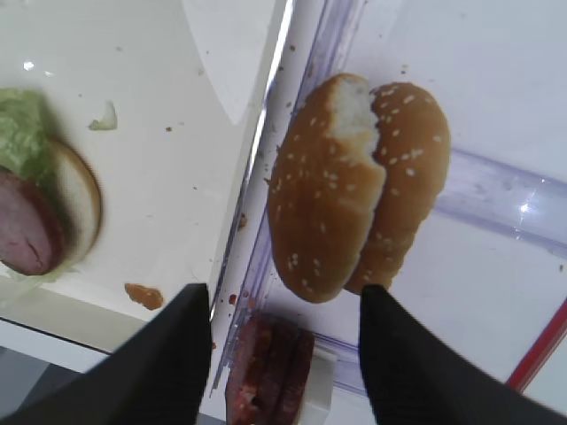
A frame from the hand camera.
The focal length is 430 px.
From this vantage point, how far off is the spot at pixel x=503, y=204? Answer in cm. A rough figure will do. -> 21
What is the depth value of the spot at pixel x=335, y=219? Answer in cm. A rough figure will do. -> 13
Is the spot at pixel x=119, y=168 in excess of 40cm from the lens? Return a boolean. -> False
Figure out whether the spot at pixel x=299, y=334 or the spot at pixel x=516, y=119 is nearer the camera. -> spot at pixel x=516, y=119
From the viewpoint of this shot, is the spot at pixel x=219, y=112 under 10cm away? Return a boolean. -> False
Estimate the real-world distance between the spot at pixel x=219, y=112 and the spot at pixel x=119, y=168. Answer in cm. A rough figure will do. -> 7
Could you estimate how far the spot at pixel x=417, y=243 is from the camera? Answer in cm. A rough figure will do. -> 23
